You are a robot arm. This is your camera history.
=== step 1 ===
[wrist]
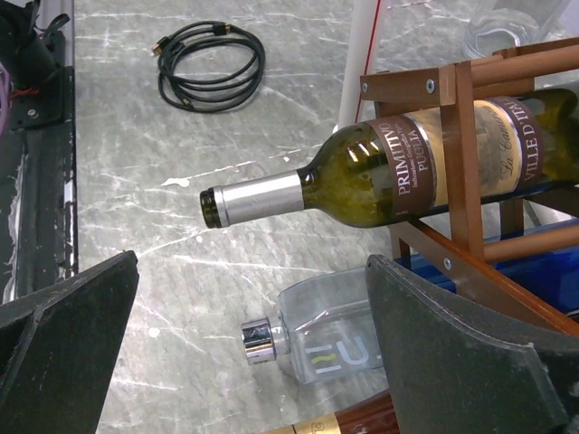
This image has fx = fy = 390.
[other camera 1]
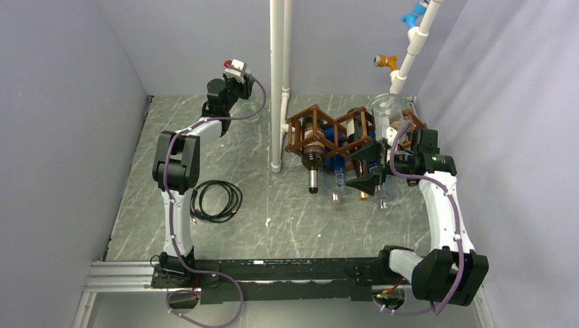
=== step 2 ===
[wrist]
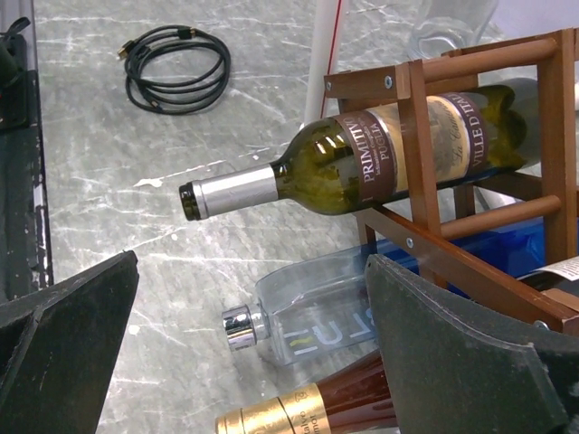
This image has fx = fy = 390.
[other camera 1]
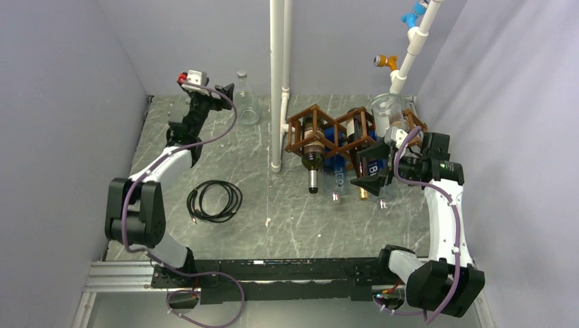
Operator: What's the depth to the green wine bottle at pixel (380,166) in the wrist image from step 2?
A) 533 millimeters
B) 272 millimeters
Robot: B) 272 millimeters
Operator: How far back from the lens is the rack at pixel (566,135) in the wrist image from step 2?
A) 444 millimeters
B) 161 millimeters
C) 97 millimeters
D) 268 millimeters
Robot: D) 268 millimeters
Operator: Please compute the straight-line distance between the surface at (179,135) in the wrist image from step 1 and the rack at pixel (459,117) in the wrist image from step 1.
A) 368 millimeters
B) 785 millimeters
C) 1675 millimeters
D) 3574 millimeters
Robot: A) 368 millimeters
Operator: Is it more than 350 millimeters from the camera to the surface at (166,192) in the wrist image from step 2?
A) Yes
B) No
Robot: A) Yes
